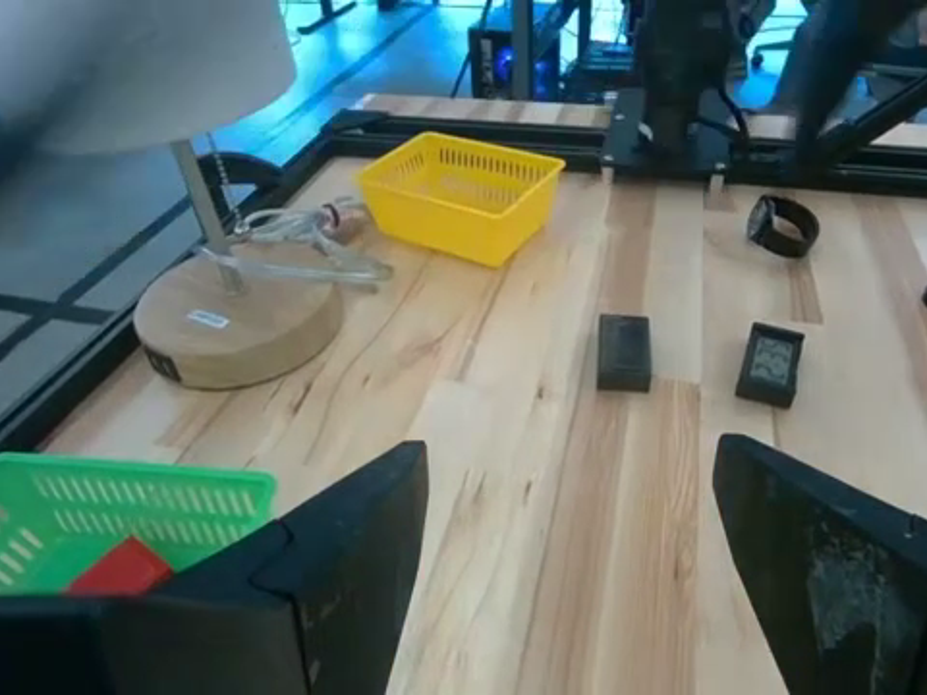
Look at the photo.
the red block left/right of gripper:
Left.
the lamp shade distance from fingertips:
31.0cm.
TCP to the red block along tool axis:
15.1cm.
